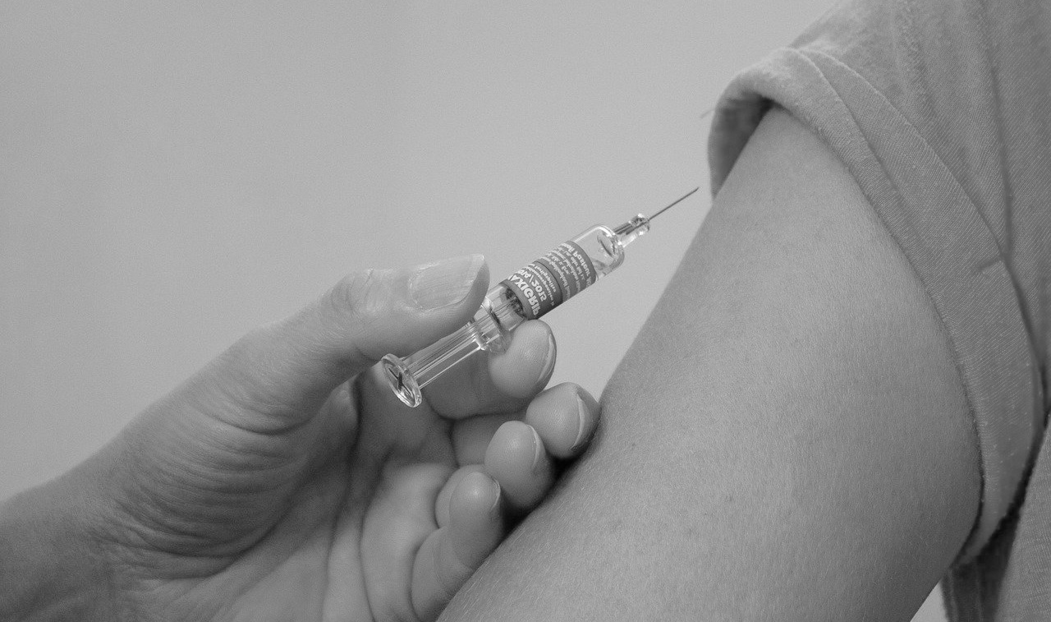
closer to camera (the surface at (805,306) vs the printed label on syringe)	the surface at (805,306)
3D dist the printed label on syringe near (552,279) to the surface at (186,455)	9.8 cm
measured distance the surface at (332,516) to the surface at (103,504)	5.8 cm
measured depth of the surface at (186,455)	22.3 cm
